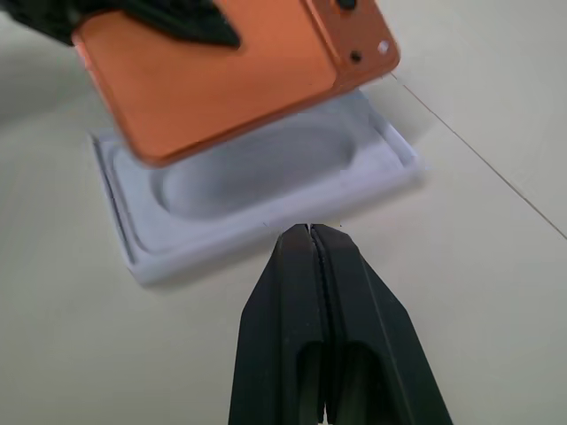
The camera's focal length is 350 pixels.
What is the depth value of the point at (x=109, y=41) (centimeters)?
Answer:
roughly 16.5 cm
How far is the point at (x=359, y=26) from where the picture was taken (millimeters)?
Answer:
roughly 190 mm
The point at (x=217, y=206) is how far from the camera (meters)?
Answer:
roughly 0.206 m
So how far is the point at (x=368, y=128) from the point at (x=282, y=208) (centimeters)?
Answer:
roughly 9.9 cm
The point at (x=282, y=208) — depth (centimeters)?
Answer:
roughly 21.1 cm
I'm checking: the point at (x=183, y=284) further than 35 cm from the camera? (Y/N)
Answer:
N
